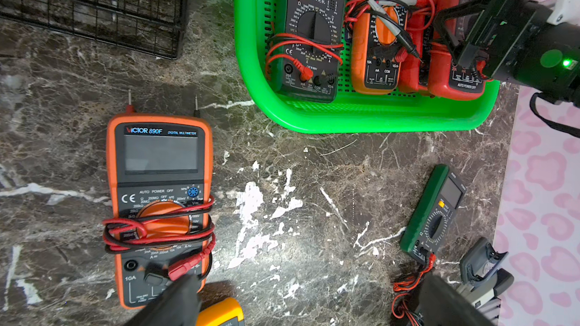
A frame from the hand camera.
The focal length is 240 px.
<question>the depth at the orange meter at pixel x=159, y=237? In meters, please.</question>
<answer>0.203 m</answer>
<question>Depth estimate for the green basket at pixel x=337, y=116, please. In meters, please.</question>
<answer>0.224 m</answer>
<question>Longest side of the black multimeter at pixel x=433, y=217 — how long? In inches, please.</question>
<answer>6.5 in</answer>
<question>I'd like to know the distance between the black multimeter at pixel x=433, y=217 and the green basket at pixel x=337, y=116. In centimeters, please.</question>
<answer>31.3 cm</answer>
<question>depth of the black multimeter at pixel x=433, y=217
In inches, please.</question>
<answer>16.7 in</answer>
